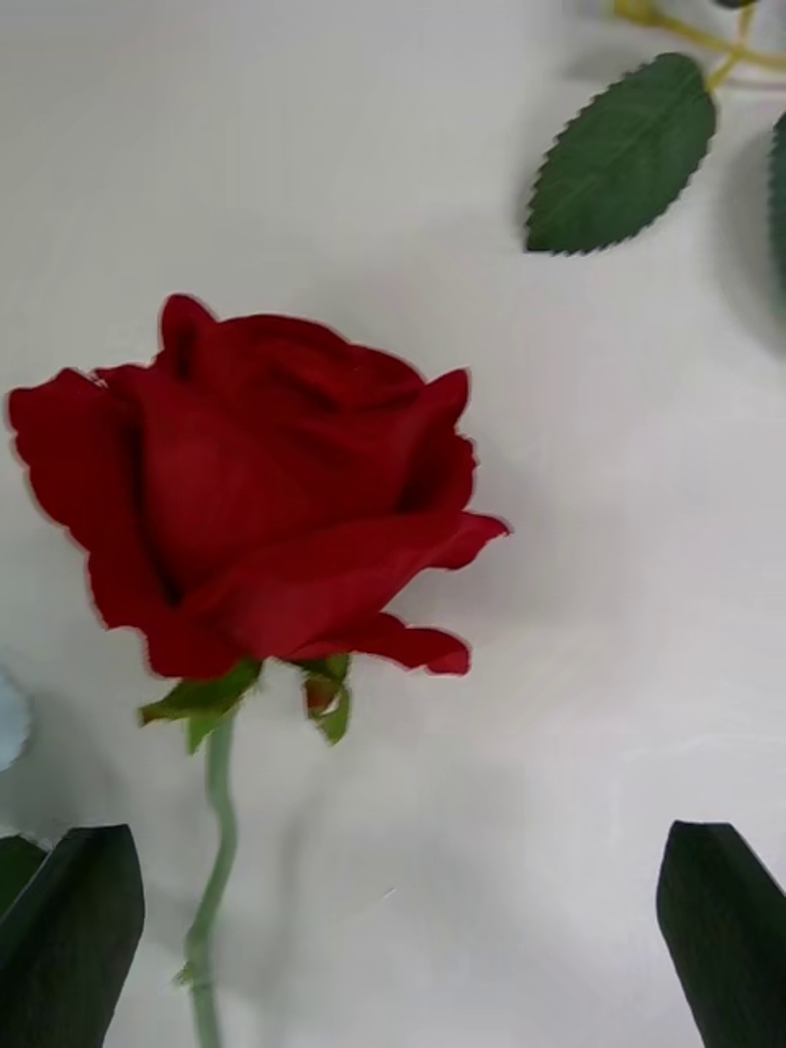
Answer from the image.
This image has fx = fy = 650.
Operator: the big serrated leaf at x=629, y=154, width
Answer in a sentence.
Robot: The width of the big serrated leaf at x=629, y=154 is 28mm.
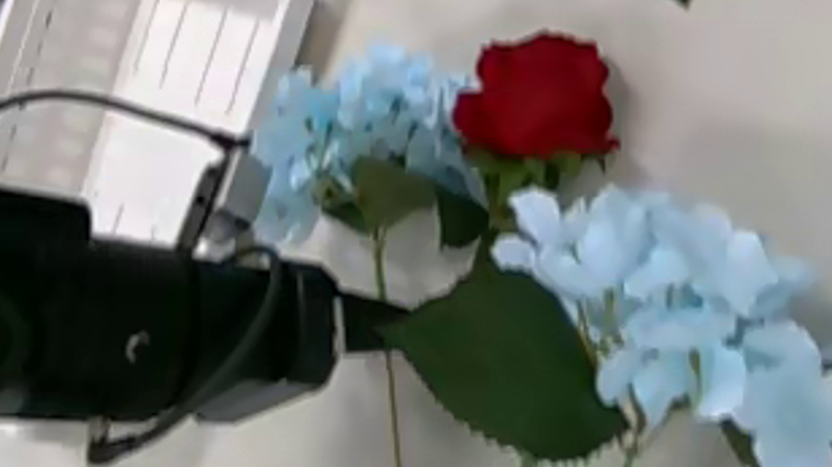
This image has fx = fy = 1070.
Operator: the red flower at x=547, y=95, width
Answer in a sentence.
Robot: The width of the red flower at x=547, y=95 is 76mm.
